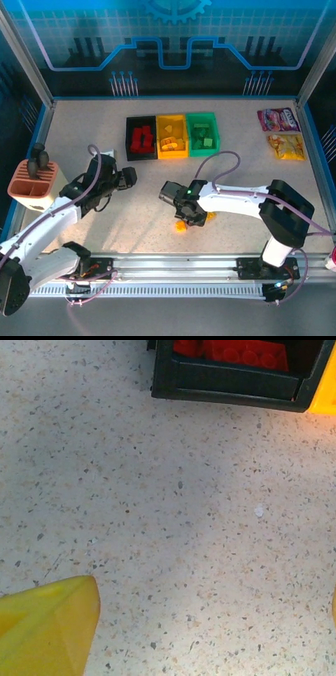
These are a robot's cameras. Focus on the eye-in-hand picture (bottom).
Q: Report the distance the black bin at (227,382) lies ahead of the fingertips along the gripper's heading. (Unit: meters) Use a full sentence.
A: Counting only the direction the gripper points, the black bin at (227,382) is ahead of the jaw tips by 0.158 m.
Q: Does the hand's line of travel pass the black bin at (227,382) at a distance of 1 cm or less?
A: Nope
